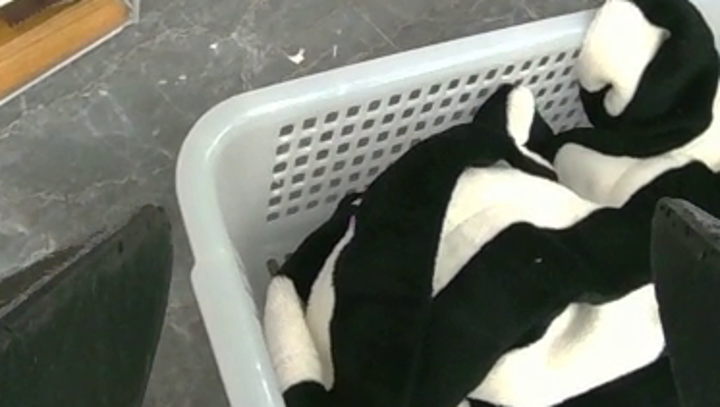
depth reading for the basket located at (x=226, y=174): 0.338 m.
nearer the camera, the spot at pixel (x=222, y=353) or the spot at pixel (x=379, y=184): The spot at pixel (x=222, y=353).
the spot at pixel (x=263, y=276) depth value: 0.406 m.
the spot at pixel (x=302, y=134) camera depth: 0.361 m.
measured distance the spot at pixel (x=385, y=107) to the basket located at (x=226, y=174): 0.079 m.
